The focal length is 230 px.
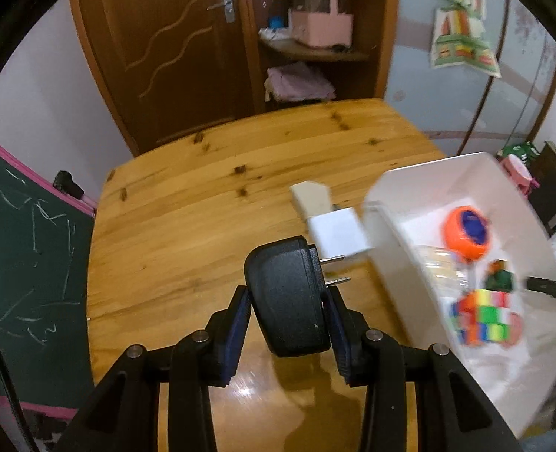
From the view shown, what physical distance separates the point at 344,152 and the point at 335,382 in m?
0.324

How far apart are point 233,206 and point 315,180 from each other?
0.120 m

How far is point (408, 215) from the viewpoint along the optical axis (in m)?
0.265

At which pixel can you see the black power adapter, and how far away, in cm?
(289, 297), 10.2 cm

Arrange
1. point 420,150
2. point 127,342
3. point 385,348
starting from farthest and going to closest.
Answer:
point 420,150, point 127,342, point 385,348

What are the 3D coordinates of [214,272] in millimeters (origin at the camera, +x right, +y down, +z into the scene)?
(-73, 53, 251)

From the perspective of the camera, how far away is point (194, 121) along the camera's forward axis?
1220 millimetres

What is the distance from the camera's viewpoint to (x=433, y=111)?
77.5cm

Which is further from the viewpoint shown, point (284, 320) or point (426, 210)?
point (426, 210)

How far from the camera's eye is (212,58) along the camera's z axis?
36.93 inches

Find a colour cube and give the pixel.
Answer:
[485, 316]

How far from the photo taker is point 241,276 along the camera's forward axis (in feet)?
0.807

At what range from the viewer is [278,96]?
2.877ft

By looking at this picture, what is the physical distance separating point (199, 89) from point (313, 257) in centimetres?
132.2

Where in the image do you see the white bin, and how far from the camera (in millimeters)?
(407, 253), 160 millimeters

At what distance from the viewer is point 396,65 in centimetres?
58.2

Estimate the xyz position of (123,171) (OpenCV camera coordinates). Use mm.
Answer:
(-317, -114, 381)

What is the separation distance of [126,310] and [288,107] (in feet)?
3.306

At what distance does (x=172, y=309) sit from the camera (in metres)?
0.229

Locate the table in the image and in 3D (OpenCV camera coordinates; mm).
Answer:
[195,194], at (-122, -48, 321)

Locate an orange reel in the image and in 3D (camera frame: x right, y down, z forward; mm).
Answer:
(467, 234), at (229, 8, 206)

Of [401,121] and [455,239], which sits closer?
[455,239]
